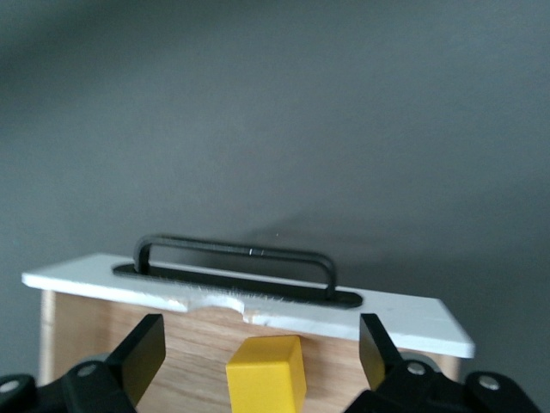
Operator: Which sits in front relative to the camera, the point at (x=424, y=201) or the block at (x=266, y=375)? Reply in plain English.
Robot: The point at (x=424, y=201) and the block at (x=266, y=375) differ in depth, and the closer of them is the block at (x=266, y=375).
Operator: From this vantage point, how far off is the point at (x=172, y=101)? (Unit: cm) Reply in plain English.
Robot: The estimated depth of the point at (x=172, y=101) from the camera is 39.9 cm.
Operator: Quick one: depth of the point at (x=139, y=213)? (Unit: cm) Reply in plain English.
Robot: The z-distance from the camera to the point at (x=139, y=213) is 42.6 cm.
